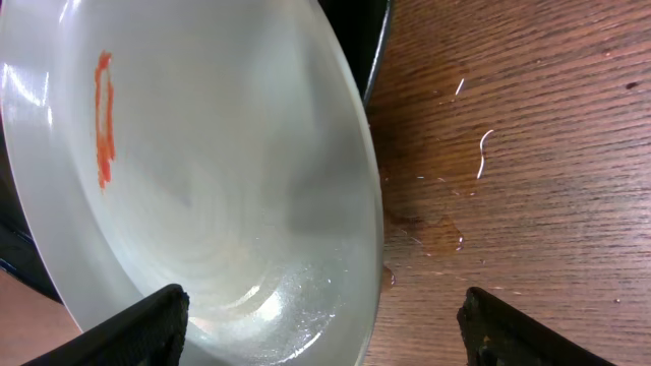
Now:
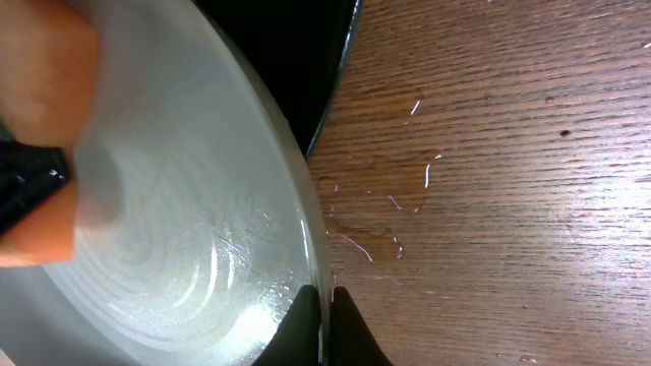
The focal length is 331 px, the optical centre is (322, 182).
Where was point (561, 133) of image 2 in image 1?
[628, 87]
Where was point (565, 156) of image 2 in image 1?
[636, 111]
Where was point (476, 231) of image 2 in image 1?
[543, 209]
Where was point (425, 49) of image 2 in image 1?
[465, 22]
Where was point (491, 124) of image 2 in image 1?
[544, 88]
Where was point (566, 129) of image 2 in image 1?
[632, 81]
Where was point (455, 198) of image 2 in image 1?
[514, 174]
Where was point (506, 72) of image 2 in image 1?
[553, 32]
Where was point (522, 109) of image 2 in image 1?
[577, 67]
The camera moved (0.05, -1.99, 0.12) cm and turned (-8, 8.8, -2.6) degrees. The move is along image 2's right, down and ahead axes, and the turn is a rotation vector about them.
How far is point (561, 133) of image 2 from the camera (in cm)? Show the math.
Match in image 1: (628, 87)
Lens distortion: small
With the camera's turn undone = (628, 87) rotated by (8, -8.8, 2.6) degrees = (560, 62)
Parallax in y = 62 − 133 = -71 px
Pixels from centre = 62 − 182 = -120 px
Depth = (focal length × move down − pixels from centre × move ahead) / parallax = (331 × (-1.99) − (-120) × 0.12) / (-71) = (-658.69 − (-14.4)) / (-71) = -644.29 / (-71) = 9.1 cm
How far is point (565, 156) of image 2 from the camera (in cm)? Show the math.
Match in image 1: (636, 111)
Lens distortion: small
With the camera's turn undone = (636, 111) rotated by (8, -8.8, 2.6) degrees = (563, 85)
Parallax in y = 85 − 156 = -71 px
Pixels from centre = 85 − 182 = -97 px
Depth = (focal length × move down − pixels from centre × move ahead) / parallax = (331 × (-1.99) − (-97) × 0.12) / (-71) = (-658.69 − (-11.64)) / (-71) = -647.05 / (-71) = 9.1 cm
